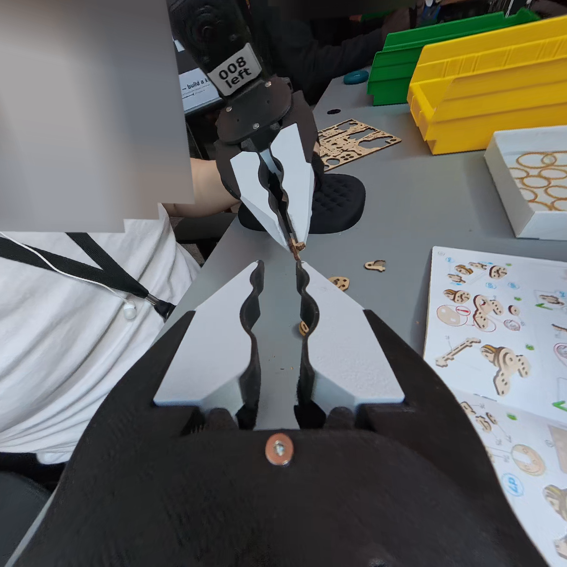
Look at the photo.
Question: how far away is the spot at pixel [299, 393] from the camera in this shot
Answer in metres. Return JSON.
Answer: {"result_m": 0.197}

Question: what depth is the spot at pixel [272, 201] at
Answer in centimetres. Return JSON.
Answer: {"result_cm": 18.6}

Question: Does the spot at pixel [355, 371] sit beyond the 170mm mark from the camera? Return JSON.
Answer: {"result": false}

